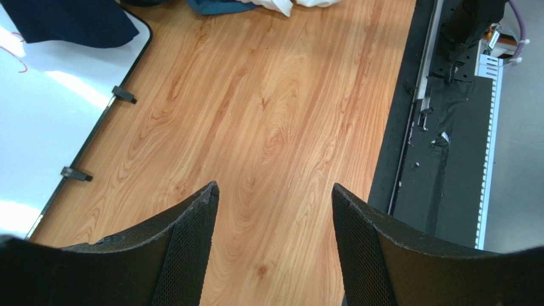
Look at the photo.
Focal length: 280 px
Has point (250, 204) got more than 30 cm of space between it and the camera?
yep
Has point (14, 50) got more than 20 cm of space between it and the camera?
yep
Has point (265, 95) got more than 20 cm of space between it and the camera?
yep
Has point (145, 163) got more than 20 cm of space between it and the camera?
yep
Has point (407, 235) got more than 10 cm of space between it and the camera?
nope
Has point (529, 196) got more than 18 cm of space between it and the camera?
yep
